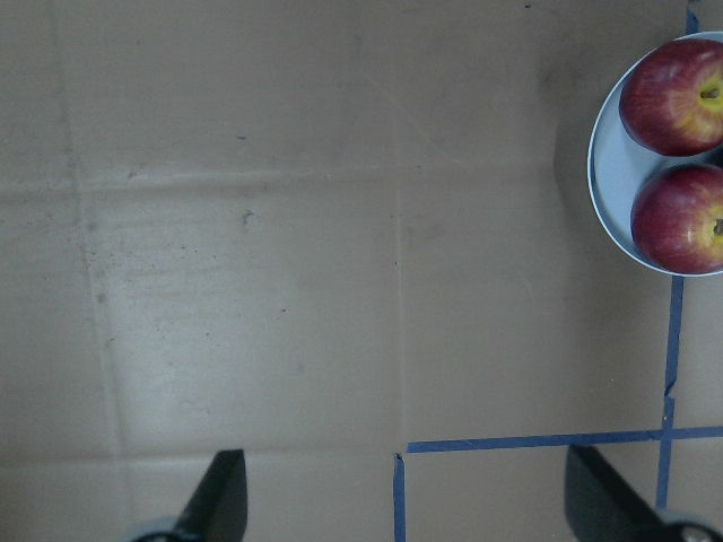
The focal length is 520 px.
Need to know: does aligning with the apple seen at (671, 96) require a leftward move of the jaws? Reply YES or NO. NO.
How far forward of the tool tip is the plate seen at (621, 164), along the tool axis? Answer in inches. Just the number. 10.3
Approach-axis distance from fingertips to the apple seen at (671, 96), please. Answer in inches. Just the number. 7.7
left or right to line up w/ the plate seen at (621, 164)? right
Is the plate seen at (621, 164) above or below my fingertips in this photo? Above.
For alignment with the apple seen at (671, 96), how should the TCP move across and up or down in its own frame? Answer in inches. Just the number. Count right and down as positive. [7.3, -6.0]
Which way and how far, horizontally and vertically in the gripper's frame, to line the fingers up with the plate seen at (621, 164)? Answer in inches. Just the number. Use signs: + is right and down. [7.3, -4.6]
